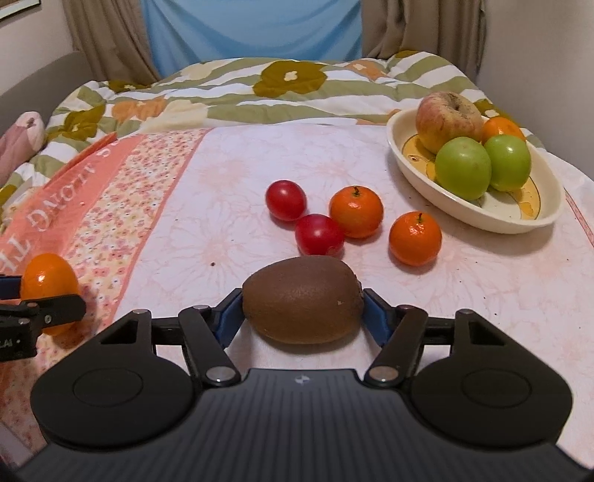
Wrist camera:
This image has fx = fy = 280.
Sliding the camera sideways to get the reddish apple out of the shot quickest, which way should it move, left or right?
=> left
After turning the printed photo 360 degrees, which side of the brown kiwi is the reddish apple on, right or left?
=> right
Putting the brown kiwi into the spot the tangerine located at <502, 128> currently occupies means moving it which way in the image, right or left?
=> right
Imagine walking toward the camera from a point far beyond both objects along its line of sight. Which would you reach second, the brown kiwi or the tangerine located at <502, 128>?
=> the brown kiwi
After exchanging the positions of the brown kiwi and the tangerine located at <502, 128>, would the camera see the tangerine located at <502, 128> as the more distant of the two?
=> no
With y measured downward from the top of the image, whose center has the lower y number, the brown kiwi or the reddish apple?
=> the reddish apple
